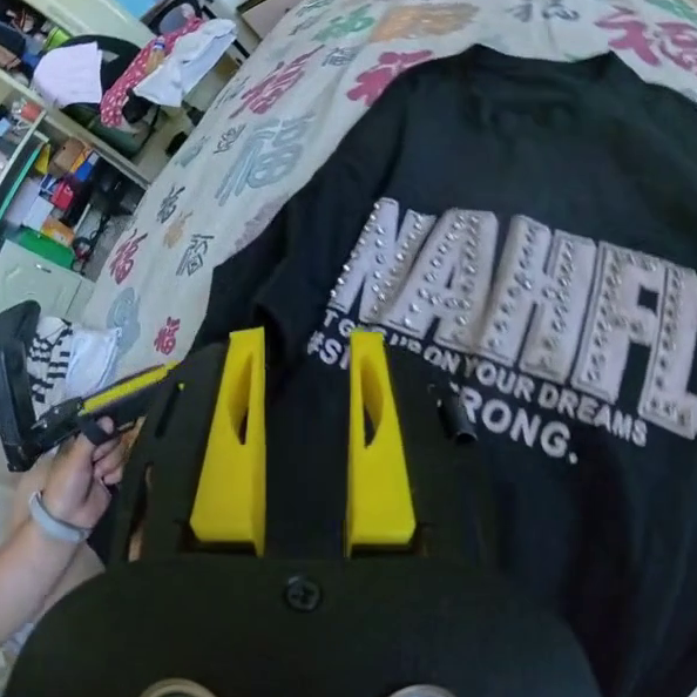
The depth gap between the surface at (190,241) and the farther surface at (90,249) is 151.1 cm.
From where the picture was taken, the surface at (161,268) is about 44.3 cm away.
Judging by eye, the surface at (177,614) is 3.8 cm from the camera.
